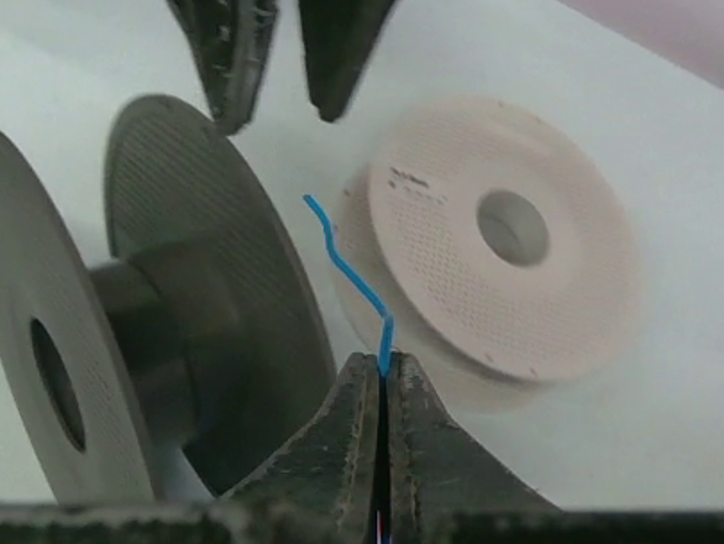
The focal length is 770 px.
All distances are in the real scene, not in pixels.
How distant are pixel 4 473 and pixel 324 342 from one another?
20.1 centimetres

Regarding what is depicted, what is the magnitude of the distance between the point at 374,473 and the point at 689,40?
0.842 metres

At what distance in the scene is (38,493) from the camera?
364 mm

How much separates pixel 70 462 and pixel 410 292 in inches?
7.71

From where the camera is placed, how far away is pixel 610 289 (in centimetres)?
49.1

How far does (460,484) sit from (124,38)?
1.578 feet

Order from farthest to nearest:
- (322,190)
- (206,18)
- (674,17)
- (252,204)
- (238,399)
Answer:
1. (674,17)
2. (322,190)
3. (238,399)
4. (252,204)
5. (206,18)

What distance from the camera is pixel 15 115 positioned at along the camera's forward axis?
447 mm

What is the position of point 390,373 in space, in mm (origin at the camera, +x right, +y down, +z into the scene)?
(5, 17, 131)

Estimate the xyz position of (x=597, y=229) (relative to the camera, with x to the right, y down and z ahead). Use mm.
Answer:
(158, -28, 510)

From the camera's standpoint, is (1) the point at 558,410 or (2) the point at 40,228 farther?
(1) the point at 558,410

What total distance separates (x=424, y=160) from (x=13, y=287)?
0.842 feet

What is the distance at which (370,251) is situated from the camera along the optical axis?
505 millimetres

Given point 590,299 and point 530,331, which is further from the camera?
point 590,299

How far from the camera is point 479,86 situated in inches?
24.64

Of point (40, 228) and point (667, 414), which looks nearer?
point (40, 228)

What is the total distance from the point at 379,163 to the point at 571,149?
157mm

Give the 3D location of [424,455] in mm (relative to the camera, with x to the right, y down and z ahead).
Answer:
(8, 22, 93)

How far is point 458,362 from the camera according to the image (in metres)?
0.497

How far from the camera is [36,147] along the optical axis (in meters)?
0.444

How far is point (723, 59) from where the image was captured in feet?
2.707

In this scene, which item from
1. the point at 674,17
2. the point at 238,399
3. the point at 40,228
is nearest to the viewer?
the point at 40,228

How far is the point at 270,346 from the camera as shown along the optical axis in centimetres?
27.7
